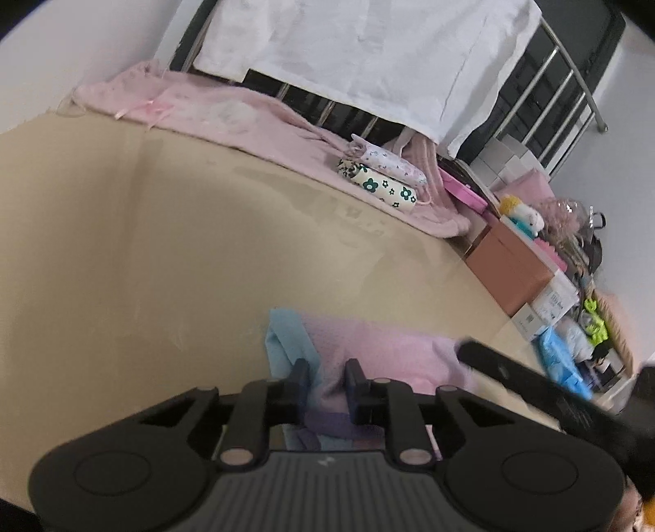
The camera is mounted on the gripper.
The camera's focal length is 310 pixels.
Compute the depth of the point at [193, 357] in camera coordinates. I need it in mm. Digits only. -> 151
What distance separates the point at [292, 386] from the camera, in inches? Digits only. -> 4.4
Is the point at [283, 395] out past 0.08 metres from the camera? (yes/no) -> Yes.
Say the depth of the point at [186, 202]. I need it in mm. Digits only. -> 258
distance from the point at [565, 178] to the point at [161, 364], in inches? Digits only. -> 59.0
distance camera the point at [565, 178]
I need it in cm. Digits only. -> 95.0
